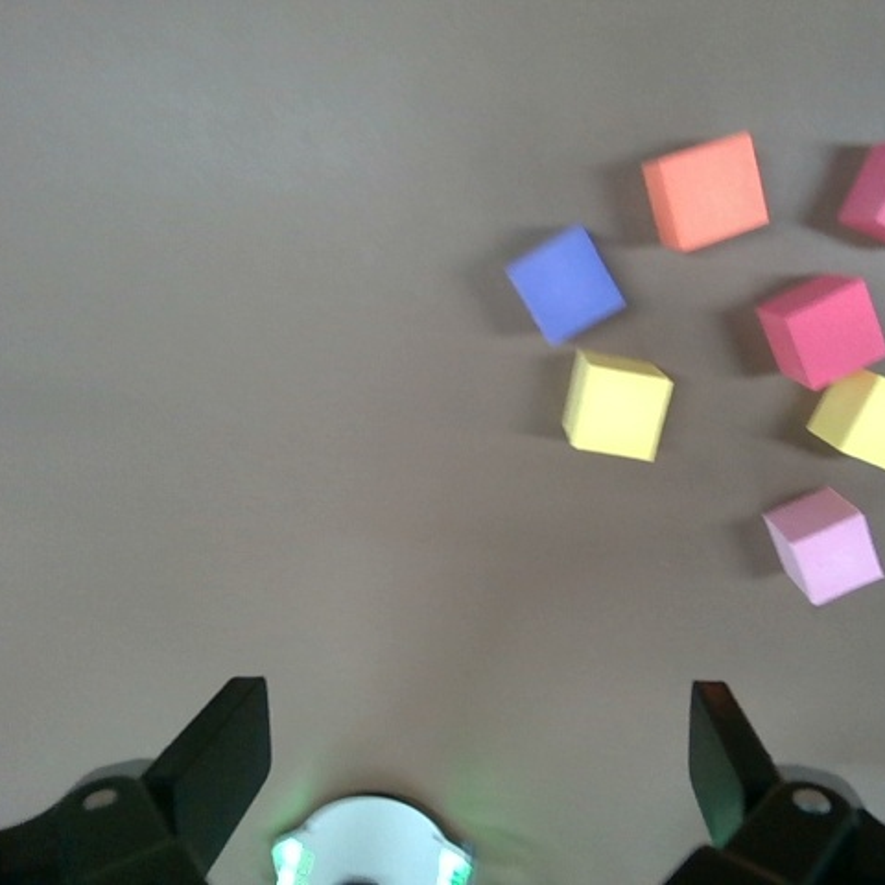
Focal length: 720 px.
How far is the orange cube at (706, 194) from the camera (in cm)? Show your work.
Real span: about 6.4 cm
Opposite edges: (692, 146), (720, 239)
Apparent span = sqrt((720 - 692)^2 + (239 - 146)^2) = 97 px
Distance = focal length * real span / apparent span = 720 * 6.4 / 97 = 47.5 cm
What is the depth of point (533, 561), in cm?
62.2
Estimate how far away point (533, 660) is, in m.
0.655
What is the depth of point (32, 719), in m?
0.652
